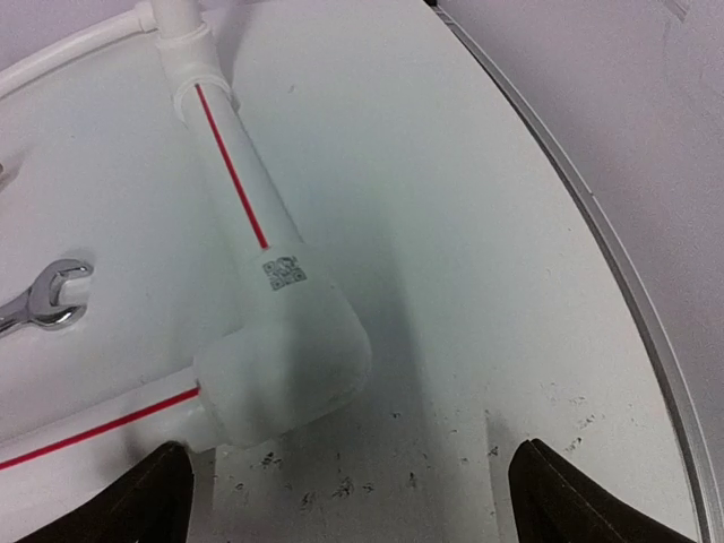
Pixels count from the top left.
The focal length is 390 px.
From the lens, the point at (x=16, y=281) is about 0.145 meters away.
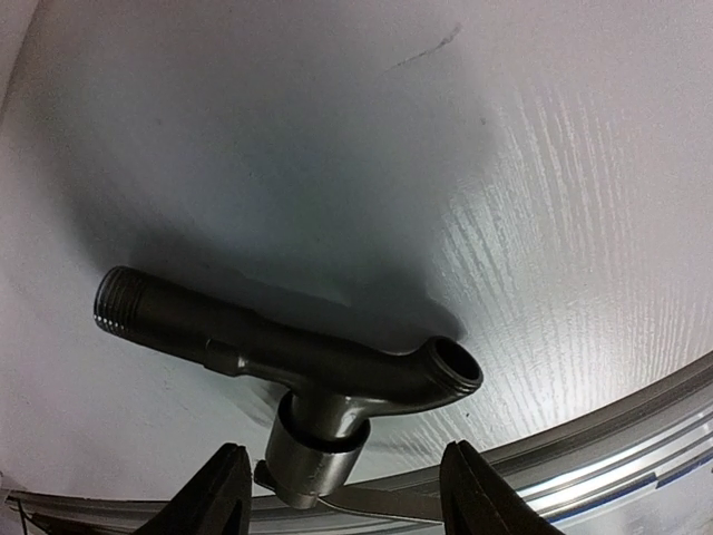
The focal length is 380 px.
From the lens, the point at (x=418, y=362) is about 0.100 meters away.
